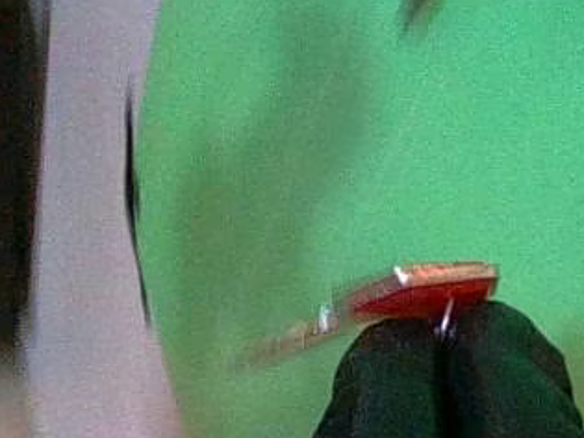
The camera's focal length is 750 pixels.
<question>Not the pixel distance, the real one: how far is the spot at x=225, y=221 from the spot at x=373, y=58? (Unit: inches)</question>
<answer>~5.1 inches</answer>
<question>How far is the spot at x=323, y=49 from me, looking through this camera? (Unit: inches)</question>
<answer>~9.8 inches</answer>
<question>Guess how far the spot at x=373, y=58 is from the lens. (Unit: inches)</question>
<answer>~8.7 inches</answer>
